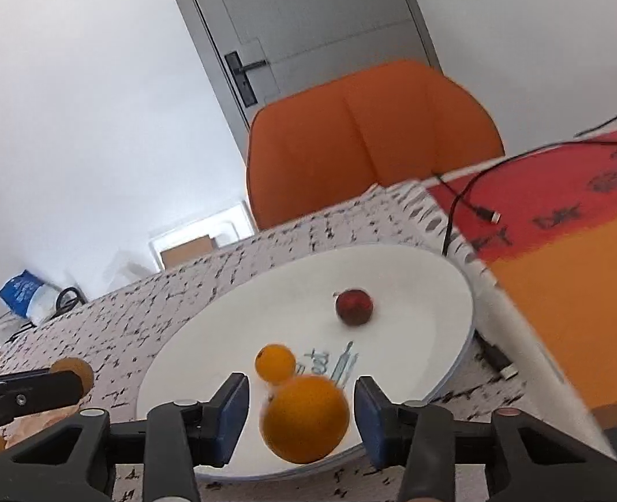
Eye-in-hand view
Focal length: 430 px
Is the spot at (96, 87) further away from the camera than the spot at (530, 246)? Format: JSON
=> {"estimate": true}
Depth estimate for the orange at pixel (305, 420), please. Report lengths in inches. A rough figure will do. Format: JSON
=> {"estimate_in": 5}
Camera-wise, the white plate at pixel (430, 268) or the spot at (468, 175), which is closer? Format: JSON
=> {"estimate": "white plate at pixel (430, 268)"}
Tell me how far into the scene the spot at (88, 142) sits, measured from the camera. Report lengths in inches. A rough figure will do. Format: JSON
=> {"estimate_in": 67}
Which sits further from the lens, the spot at (45, 12) or the spot at (542, 82)? Format: JSON
=> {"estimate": "spot at (45, 12)"}
How far is the spot at (84, 41) from me, looking through this camera? Report lengths in inches. A rough figure will do. Format: JSON
=> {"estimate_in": 60}
Distance from the spot at (542, 82) to the orange at pixel (305, 420)? Report lengths in inches. A rough figure will do. Format: JSON
=> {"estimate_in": 45}
